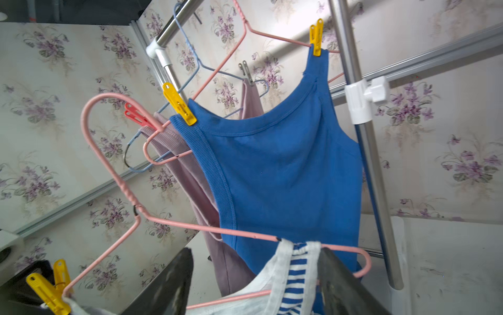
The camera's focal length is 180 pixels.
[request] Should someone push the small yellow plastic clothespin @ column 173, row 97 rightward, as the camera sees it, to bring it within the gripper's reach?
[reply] yes
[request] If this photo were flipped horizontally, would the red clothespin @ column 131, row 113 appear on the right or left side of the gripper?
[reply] right
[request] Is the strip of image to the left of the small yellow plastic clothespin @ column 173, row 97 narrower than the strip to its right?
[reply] yes
